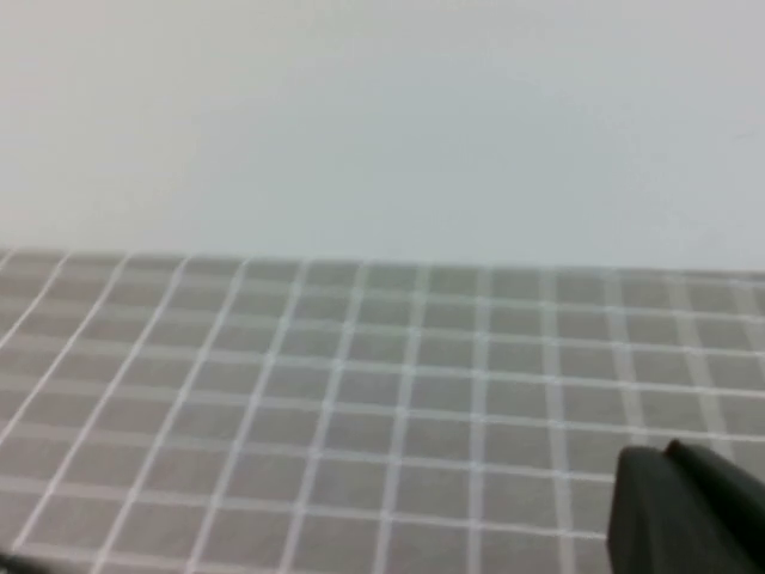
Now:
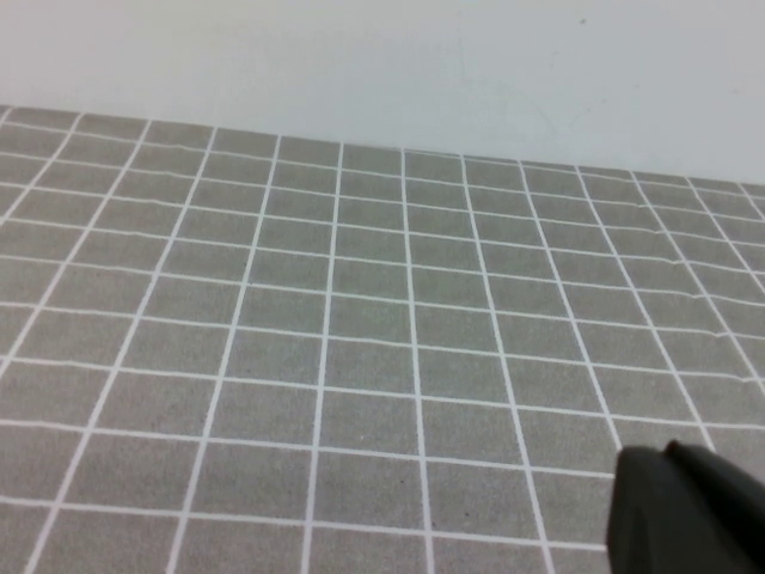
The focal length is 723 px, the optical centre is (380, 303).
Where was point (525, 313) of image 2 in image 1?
hidden
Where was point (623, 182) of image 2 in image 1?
out of view
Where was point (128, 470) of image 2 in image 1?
out of view
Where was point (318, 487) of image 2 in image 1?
out of view
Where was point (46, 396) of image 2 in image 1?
out of view
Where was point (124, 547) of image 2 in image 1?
out of view
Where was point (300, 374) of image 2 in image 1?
out of view
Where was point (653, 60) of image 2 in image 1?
out of view
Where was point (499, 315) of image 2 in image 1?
hidden
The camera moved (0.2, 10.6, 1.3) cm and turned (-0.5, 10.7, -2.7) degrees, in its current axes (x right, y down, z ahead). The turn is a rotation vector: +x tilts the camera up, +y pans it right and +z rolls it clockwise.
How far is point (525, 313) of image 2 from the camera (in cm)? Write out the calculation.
Match in image 1: hidden, so can't triangulate
Estimated depth ≈ 40.1 cm
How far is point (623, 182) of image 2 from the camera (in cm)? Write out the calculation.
Match in image 1: out of view, so can't triangulate
Estimated depth ≈ 56.6 cm
